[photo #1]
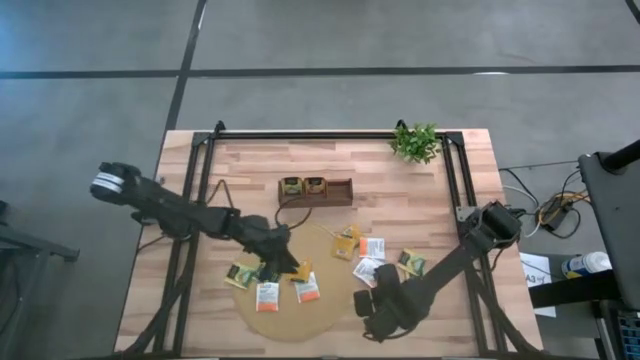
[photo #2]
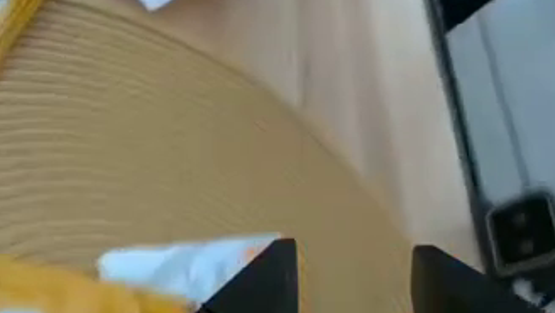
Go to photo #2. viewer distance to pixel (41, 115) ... 21.0 centimeters
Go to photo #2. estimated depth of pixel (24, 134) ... 20.3 centimeters
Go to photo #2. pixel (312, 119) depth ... 30.1 centimeters
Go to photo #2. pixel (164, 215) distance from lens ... 22.1 centimeters
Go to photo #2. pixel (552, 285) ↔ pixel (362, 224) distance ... 12.1 centimeters
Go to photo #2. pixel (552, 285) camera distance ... 30.4 centimeters
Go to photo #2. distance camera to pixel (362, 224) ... 28.7 centimeters
